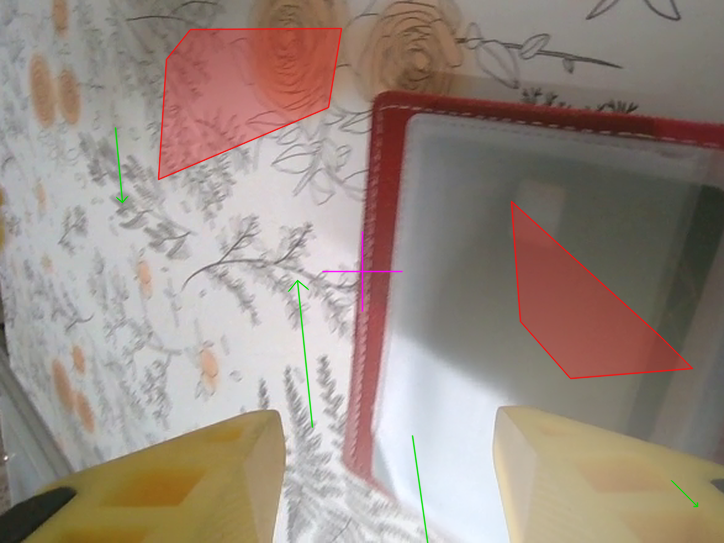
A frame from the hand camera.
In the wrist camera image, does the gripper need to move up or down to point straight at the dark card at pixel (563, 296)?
up
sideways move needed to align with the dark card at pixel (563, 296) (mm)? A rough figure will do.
31 to the right
